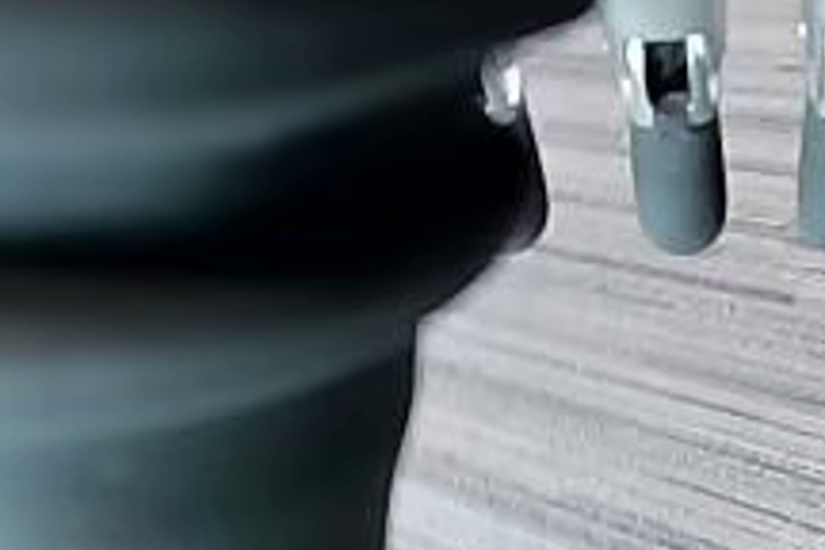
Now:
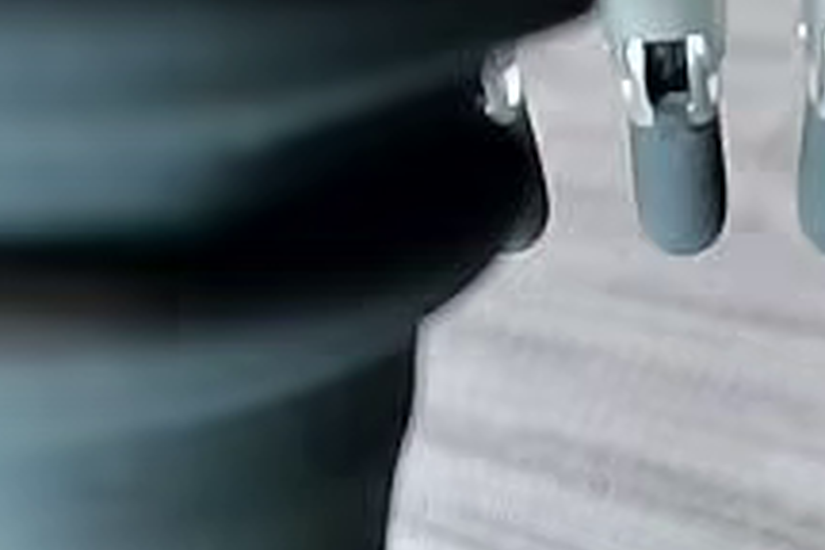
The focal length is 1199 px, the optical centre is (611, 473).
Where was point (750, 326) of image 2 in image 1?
[765, 403]
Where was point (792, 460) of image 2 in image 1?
[798, 537]
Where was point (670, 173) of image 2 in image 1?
on the gripper
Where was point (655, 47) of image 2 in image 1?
on the gripper
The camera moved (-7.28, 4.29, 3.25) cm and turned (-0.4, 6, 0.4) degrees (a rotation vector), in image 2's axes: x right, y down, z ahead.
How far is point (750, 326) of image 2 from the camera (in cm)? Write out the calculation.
In image 1: (765, 403)
Lens distortion: small
Corrected for the turn = (765, 403) rotated by (0.4, -6, -0.4) degrees = (638, 395)
Parallax in x = 638 − 750 = -112 px
Pixels from centre = 638 − 611 = 27 px
Depth = (focal length × move right − pixels from centre × move ahead) / parallax = (1199 × (-7.28) − 27 × 3.25) / (-112) = (-8728.72 − 87.75) / (-112) = -8816.47 / (-112) = 78.7 cm
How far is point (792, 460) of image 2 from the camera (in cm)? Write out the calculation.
In image 1: (798, 537)
Lens distortion: small
Corrected for the turn = (798, 537) rotated by (0.4, -6, -0.4) degrees = (671, 527)
Parallax in x = 671 − 792 = -121 px
Pixels from centre = 671 − 611 = 60 px
Depth = (focal length × move right − pixels from centre × move ahead) / parallax = (1199 × (-7.28) − 60 × 3.25) / (-121) = (-8728.72 − 195) / (-121) = -8923.72 / (-121) = 73.7 cm
